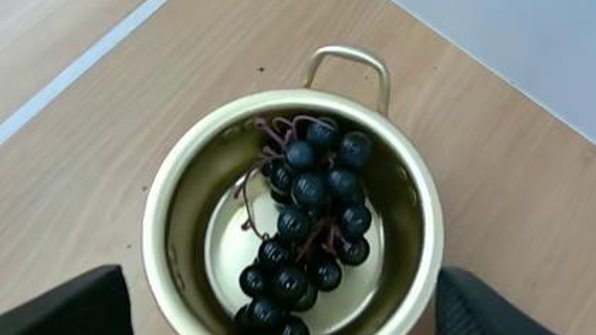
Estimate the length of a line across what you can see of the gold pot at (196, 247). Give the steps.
True span ≈ 16.4 cm
Edges: (163, 312), (422, 161)
Span in the image = √((422 - 163)² + (312 - 161)²) = 300 px
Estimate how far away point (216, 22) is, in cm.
43.5
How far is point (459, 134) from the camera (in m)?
0.411
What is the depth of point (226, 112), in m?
0.330
